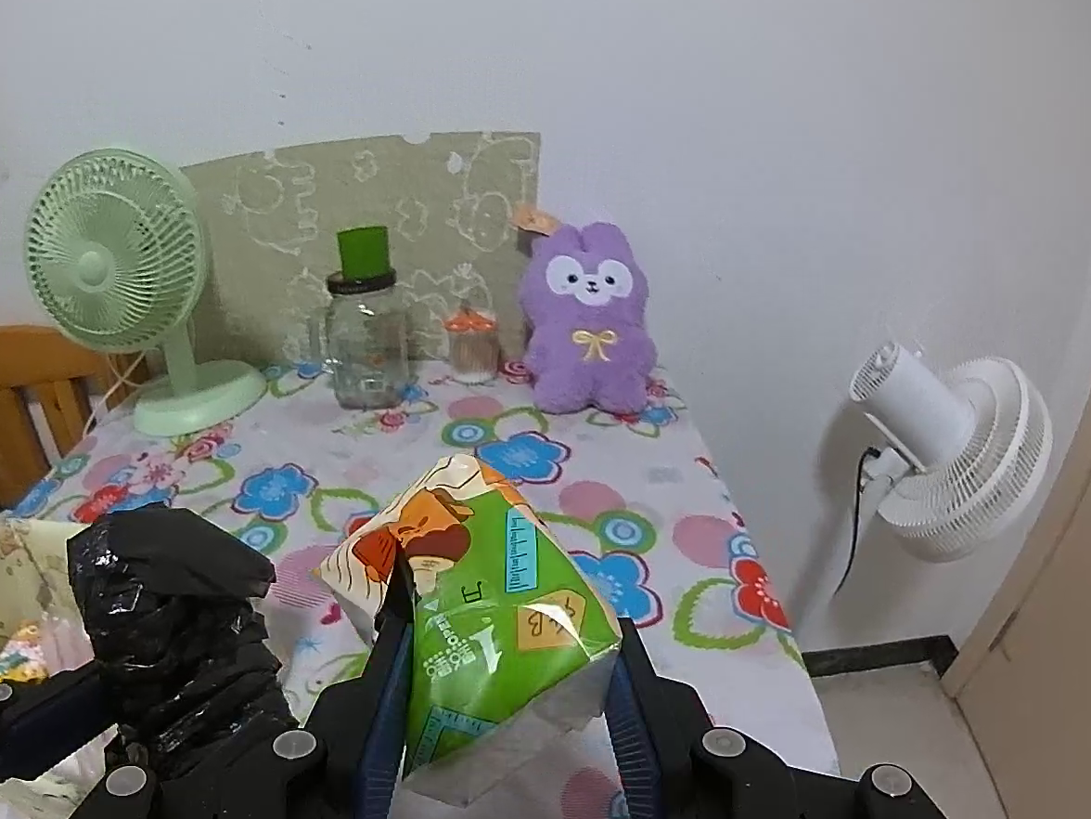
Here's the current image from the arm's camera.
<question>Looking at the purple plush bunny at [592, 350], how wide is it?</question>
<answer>120 mm</answer>
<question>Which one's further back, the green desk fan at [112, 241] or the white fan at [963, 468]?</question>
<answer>the white fan</answer>
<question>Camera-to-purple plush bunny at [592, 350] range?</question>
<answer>557 mm</answer>
